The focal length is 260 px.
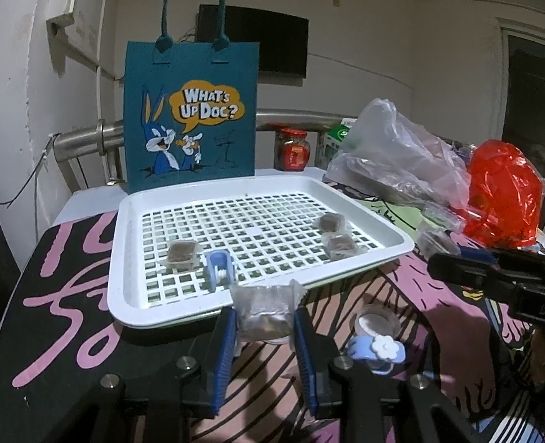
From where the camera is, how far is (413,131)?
46.0 cm

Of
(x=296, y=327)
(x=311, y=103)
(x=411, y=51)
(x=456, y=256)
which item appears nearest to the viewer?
(x=296, y=327)

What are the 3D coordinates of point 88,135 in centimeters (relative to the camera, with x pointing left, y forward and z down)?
(38.0, 41.4, -19.3)

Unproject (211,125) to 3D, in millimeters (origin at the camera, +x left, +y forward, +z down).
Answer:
(117, 466, -190)

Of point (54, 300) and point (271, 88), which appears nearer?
point (54, 300)

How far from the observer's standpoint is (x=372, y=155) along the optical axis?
50.0 cm

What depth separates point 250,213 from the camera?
0.35m

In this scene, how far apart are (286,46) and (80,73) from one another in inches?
53.42

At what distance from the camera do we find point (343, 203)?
0.38 m

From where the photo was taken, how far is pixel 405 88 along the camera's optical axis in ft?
7.00

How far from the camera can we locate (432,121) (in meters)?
2.10

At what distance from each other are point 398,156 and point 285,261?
0.37 m

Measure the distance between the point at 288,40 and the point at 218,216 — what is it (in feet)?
5.43

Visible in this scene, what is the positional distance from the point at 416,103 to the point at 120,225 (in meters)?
2.91

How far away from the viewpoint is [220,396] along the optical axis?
0.225 ft

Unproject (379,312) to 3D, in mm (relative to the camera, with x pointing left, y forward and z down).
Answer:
(-101, 213, 83)

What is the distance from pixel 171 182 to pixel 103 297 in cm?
30.8

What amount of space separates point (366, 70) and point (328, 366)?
2.41 metres

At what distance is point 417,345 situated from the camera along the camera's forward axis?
0.18m

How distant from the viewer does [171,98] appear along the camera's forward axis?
0.41 metres

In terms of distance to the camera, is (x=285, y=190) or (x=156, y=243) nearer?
(x=156, y=243)

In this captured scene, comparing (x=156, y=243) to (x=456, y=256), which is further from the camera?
(x=156, y=243)

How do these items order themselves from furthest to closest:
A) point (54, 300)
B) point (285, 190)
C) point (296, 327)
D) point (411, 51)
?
1. point (411, 51)
2. point (285, 190)
3. point (54, 300)
4. point (296, 327)
